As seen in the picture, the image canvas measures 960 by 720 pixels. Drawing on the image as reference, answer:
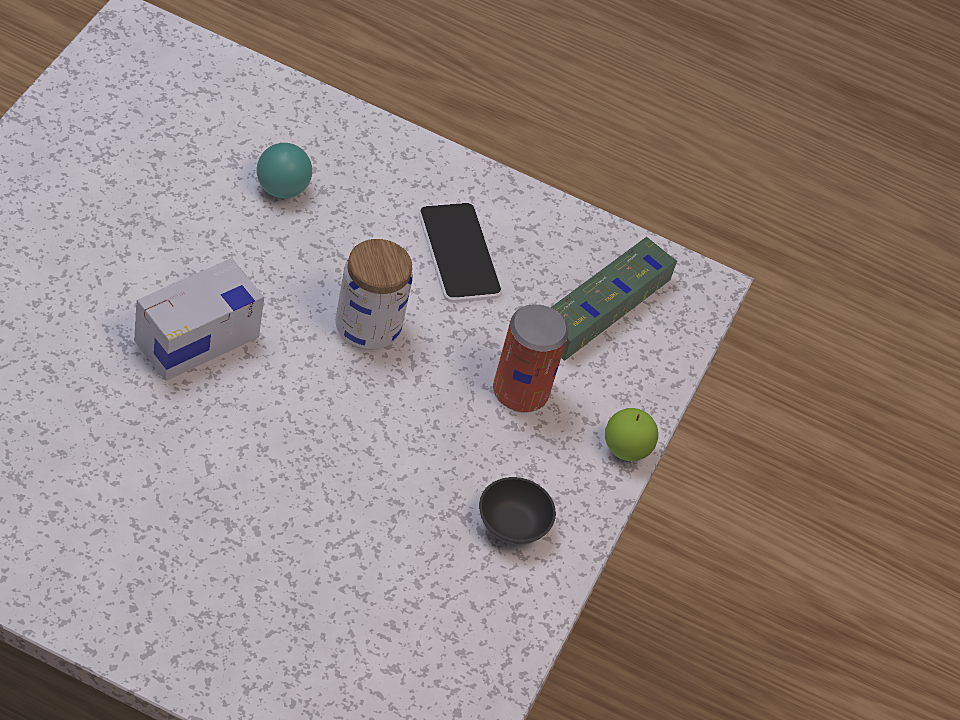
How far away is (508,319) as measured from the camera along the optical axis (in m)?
2.54

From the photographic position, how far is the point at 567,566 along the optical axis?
2334 millimetres

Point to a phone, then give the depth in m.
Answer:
(460, 252), 2.577 m

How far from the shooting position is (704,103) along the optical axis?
3852 millimetres

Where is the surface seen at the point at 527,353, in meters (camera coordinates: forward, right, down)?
(2.368, 0.052, -0.007)

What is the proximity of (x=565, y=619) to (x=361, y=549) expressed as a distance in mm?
230

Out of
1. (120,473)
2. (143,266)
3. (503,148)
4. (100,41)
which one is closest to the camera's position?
(120,473)

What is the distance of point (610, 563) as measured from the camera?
3208mm

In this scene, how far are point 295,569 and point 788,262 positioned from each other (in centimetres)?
159.3

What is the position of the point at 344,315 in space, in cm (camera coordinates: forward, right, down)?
(244.5, -15.4, -5.0)

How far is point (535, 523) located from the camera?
2356 millimetres

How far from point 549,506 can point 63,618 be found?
0.53 m

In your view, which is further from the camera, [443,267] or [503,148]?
[503,148]

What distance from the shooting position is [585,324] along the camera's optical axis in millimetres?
2501

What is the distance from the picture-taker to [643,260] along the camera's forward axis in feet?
8.46

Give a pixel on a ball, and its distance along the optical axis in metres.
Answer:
(284, 170), 2.545 metres

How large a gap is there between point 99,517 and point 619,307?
0.66 meters

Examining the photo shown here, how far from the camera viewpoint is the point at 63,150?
2.58 metres

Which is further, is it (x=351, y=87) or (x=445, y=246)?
(x=351, y=87)
